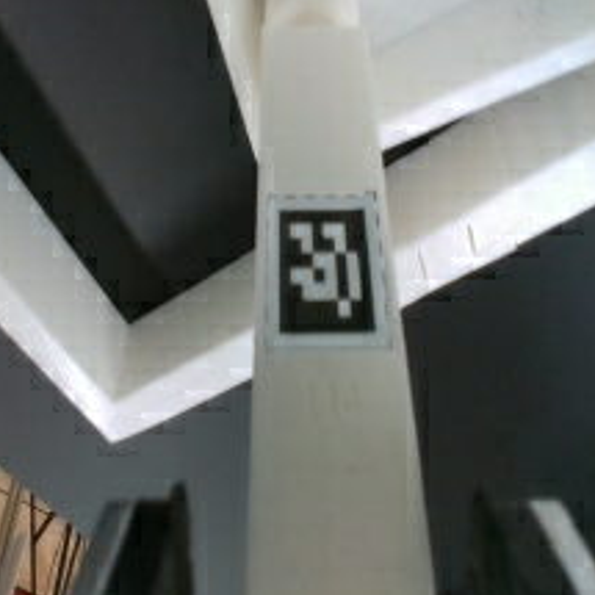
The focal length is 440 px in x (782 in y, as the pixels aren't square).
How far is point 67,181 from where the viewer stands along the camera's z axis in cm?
21.1

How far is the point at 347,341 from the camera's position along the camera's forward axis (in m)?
0.088

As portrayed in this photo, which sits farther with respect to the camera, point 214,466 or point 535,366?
point 214,466

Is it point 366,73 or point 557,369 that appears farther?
point 557,369

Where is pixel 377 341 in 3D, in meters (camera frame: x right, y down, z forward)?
(0.016, 0.005, 0.088)

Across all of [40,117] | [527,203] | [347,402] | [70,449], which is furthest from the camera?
[70,449]

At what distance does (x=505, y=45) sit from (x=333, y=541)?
0.137 m

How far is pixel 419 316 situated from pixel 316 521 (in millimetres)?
187

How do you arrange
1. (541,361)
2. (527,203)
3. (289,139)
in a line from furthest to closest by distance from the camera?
(541,361), (527,203), (289,139)

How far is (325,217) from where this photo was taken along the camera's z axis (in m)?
0.101

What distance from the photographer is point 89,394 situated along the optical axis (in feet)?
0.771

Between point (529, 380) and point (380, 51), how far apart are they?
0.580 feet

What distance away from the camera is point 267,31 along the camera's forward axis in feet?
0.424

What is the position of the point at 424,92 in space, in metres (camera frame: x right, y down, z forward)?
(0.047, -0.042, 0.160)

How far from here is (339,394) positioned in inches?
3.29

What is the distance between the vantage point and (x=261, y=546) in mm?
73

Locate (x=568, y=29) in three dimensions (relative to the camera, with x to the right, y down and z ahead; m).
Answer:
(0.097, -0.054, 0.156)

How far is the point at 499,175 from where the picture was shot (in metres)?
0.169

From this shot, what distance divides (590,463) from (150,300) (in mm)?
314

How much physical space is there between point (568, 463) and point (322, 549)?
318mm

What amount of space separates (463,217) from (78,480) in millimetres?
315

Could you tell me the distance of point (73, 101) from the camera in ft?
0.625

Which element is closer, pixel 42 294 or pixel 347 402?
pixel 347 402
